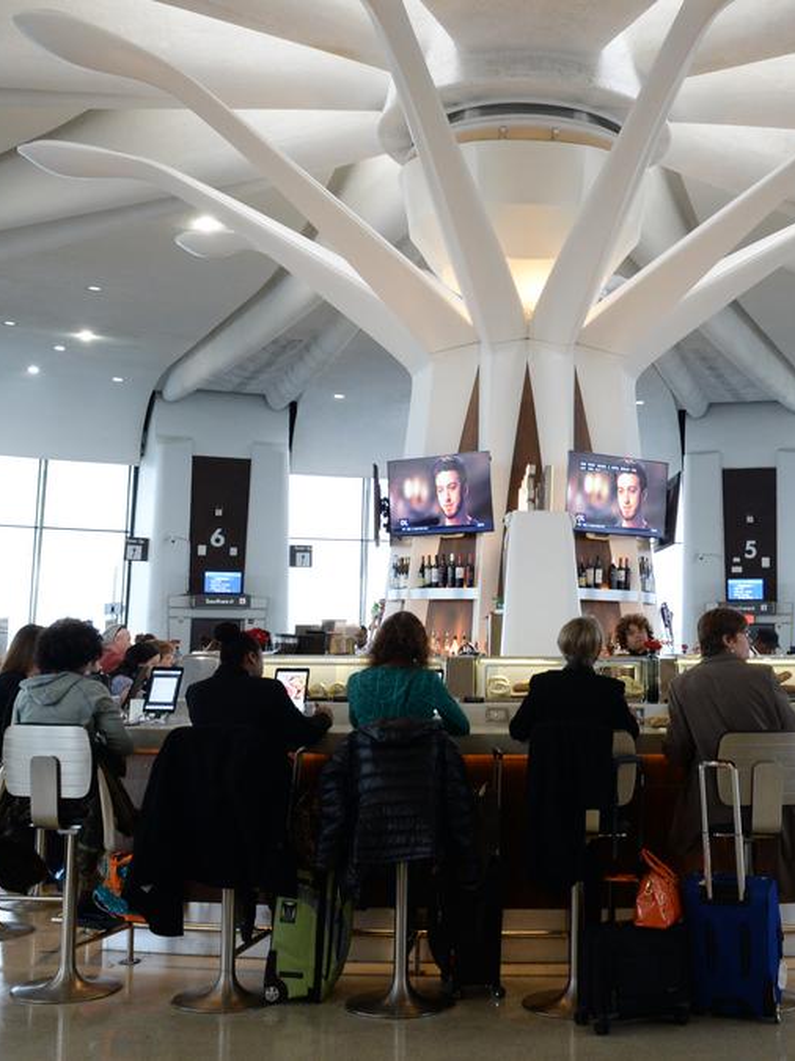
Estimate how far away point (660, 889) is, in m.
4.617
